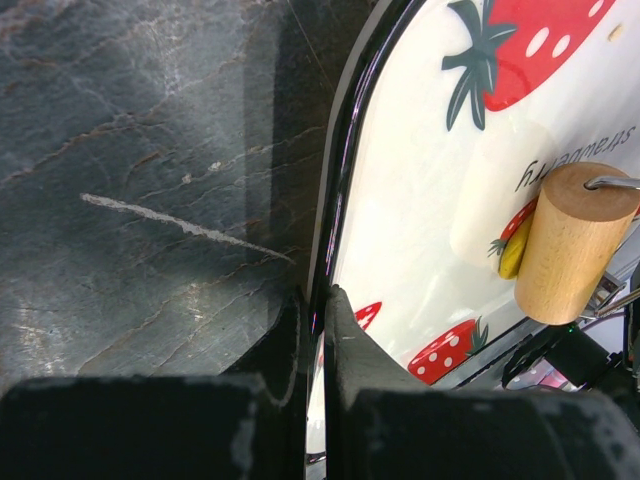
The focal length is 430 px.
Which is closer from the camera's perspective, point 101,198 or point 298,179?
point 101,198

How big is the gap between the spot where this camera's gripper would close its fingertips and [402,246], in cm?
4.4

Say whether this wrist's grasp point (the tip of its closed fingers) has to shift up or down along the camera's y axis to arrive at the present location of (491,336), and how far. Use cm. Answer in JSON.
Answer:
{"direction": "down", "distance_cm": 6.5}

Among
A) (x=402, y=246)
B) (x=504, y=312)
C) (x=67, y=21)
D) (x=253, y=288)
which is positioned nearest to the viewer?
(x=67, y=21)

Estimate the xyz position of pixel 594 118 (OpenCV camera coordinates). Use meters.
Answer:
(0.130, -0.058, 0.203)

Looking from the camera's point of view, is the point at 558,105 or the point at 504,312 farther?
the point at 504,312

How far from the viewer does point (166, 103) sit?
0.083 m

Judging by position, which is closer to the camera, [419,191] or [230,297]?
[230,297]

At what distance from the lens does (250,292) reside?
0.137 metres

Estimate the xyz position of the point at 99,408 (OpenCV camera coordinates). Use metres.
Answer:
(-0.017, 0.013, 0.032)

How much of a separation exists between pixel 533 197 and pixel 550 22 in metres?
0.108

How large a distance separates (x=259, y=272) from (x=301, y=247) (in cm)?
1.5

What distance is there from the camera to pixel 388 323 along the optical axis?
0.705ft

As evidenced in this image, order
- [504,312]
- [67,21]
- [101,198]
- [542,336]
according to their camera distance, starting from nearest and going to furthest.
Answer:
[67,21], [101,198], [504,312], [542,336]

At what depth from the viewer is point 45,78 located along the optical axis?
0.069m

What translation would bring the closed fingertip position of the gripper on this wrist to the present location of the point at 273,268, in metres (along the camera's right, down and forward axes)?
(-0.014, -0.010, -0.014)

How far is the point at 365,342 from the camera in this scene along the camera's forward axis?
0.314ft

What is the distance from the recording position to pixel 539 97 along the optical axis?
0.523ft

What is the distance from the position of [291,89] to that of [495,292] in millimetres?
245

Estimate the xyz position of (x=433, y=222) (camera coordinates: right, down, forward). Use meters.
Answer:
(0.046, -0.007, 0.175)

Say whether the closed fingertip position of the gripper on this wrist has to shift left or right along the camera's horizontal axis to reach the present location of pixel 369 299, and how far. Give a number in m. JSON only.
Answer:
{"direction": "right", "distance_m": 0.022}

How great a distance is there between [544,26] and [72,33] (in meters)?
0.132

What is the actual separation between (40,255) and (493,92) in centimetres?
13.4

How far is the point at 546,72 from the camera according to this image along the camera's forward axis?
0.151 metres

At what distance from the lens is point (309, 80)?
9.9cm

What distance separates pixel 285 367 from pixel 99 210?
0.050 meters

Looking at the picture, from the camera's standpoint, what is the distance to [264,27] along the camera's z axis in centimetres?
8.5
